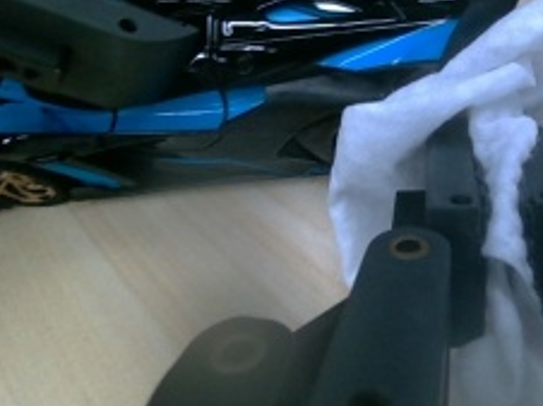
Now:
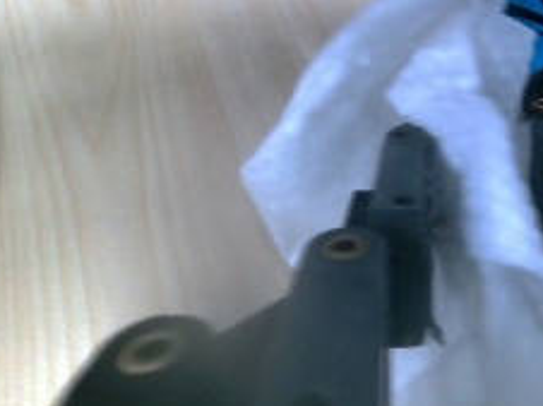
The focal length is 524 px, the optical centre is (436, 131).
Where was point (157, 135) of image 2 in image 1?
out of view
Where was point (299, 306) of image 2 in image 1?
on the gripper
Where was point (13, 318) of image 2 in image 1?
out of view
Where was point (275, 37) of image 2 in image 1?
out of view
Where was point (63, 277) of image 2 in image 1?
out of view
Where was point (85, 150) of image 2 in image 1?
out of view
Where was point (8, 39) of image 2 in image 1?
out of view
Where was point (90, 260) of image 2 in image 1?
out of view
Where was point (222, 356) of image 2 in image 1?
on the gripper
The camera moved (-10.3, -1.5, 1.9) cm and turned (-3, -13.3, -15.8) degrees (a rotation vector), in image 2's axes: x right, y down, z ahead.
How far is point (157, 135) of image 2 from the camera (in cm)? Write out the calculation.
In image 1: out of view, so can't triangulate
Estimated depth ≈ 15.4 cm
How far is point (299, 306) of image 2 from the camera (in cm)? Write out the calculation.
In image 1: it moves with the camera, so can't triangulate
Estimated depth ≈ 5.8 cm
